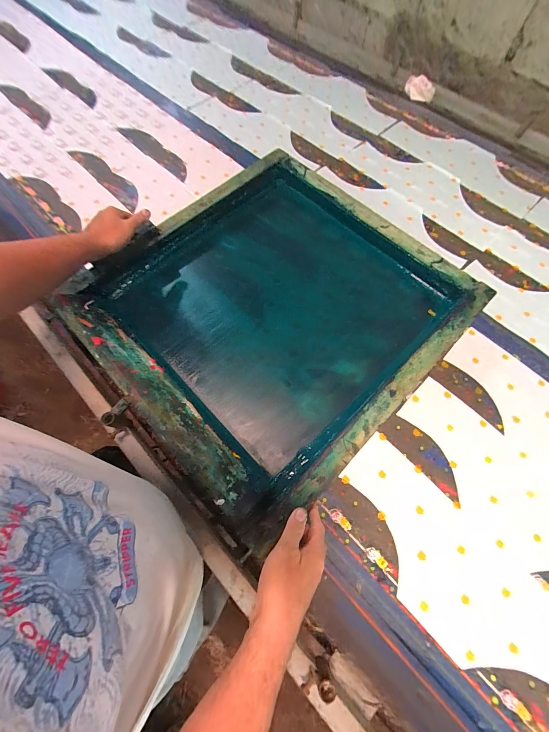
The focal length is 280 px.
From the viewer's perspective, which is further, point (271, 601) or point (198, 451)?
point (198, 451)

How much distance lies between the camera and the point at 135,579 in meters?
0.300

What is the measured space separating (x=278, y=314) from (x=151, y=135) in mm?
690

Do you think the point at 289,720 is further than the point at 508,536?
Yes

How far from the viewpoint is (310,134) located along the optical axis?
813 millimetres

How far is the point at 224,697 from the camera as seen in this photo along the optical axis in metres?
0.267

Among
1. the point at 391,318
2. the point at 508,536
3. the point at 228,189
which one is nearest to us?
the point at 508,536

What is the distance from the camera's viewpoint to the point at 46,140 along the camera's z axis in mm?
798

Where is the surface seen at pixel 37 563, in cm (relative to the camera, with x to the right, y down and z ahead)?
(-18.4, 15.3, 22.0)

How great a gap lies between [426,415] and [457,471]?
102 millimetres

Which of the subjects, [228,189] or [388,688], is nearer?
[388,688]

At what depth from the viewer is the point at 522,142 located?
2.650 feet

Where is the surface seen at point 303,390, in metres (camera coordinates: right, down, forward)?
(0.057, 0.047, 0.545)

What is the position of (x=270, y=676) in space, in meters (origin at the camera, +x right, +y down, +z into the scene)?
(-0.004, 0.297, 0.271)

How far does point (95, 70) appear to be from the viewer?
92.3 centimetres

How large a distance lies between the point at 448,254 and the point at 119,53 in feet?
4.096

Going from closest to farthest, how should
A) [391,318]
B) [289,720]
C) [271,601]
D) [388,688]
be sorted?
[271,601], [388,688], [391,318], [289,720]

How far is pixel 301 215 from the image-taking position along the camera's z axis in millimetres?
720

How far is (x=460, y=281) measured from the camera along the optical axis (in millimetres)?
580

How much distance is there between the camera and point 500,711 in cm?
37.7

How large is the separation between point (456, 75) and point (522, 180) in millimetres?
801

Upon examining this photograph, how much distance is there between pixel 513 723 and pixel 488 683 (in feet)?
0.145

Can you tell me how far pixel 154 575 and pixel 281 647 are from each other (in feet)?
0.508
